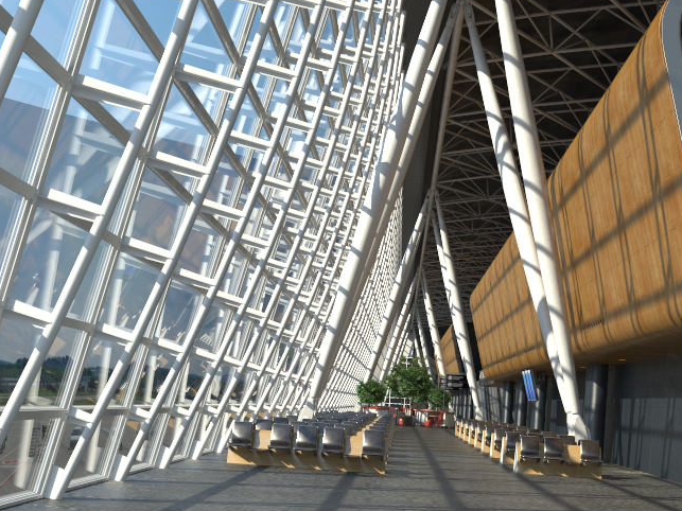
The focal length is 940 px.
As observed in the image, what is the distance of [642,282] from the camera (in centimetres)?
1893

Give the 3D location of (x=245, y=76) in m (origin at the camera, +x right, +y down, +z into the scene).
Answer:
(-1.17, -2.14, 11.75)

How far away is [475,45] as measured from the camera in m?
31.4

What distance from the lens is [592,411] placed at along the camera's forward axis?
2921cm

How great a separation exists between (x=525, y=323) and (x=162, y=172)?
973 inches

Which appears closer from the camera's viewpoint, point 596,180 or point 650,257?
point 650,257

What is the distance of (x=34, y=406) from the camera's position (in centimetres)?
1038

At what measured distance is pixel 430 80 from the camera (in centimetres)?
3101

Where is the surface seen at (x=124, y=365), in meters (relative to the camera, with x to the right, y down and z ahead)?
(-2.66, 1.33, 11.31)

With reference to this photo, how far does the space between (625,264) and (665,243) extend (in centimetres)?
292

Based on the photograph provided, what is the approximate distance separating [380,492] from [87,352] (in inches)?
224

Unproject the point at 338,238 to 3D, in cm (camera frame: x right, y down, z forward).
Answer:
(-10, -61, 3481)

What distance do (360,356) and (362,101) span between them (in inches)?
1396

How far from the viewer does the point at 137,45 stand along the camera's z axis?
10.7 meters

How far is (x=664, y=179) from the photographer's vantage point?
654 inches

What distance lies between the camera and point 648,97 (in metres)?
16.8

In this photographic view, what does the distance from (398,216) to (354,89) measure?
2978cm

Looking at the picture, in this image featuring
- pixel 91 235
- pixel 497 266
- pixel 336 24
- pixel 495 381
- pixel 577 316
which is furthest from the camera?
pixel 495 381

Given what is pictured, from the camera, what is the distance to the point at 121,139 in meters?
10.9

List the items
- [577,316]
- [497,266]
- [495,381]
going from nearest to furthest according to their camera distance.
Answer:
1. [577,316]
2. [497,266]
3. [495,381]

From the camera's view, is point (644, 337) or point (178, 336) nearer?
point (178, 336)

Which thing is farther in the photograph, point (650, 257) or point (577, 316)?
point (577, 316)

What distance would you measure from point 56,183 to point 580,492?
11.9 m
